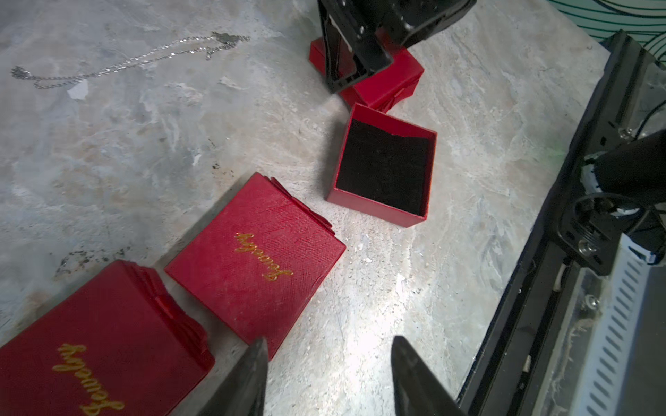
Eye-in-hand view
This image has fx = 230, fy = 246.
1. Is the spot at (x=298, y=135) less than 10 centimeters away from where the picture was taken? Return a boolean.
false
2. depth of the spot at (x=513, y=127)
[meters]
0.281 meters
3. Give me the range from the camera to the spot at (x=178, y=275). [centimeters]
14.5 centimeters
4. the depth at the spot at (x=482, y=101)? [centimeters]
28.3 centimeters
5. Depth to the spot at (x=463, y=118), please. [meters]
0.270 meters
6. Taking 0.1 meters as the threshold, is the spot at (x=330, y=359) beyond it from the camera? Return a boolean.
true
